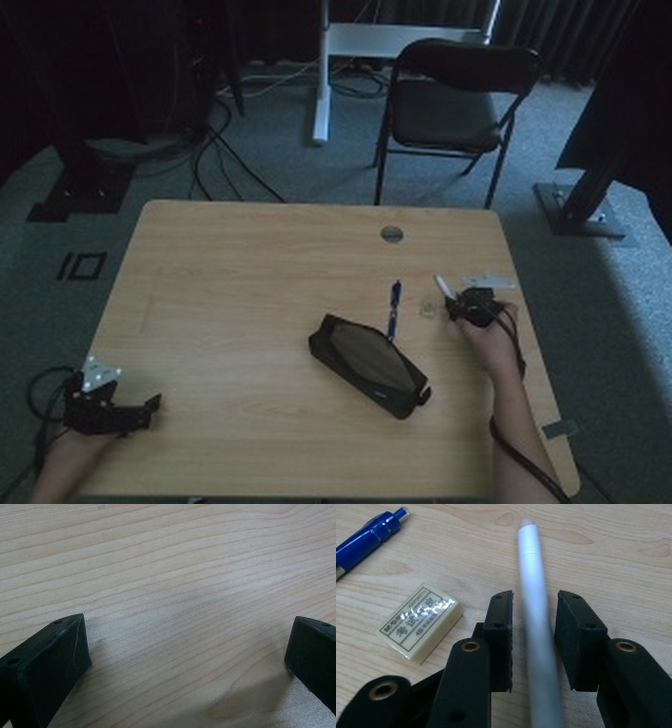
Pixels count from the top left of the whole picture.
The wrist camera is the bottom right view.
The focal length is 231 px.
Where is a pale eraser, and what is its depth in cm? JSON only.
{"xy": [420, 621], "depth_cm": 10.0}
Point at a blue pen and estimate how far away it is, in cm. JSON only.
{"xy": [344, 558], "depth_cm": 12.3}
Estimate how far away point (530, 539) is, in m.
0.128
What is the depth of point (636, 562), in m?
0.137
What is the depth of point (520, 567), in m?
0.119
